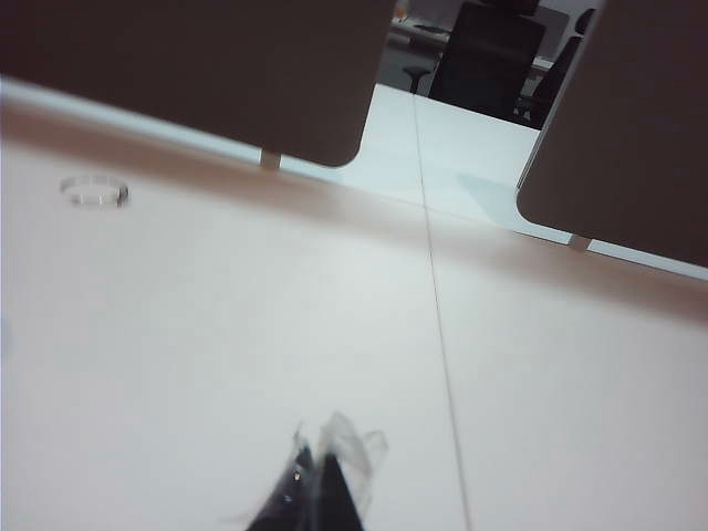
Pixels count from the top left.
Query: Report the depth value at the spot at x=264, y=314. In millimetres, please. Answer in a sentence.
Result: It's roughly 376mm from the lens.
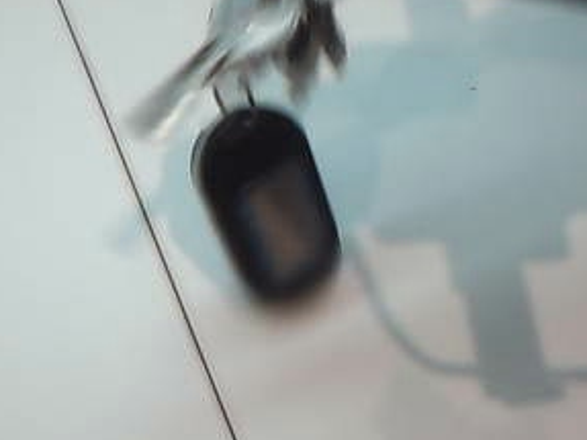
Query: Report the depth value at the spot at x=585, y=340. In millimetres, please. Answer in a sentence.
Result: It's roughly 287mm from the lens.
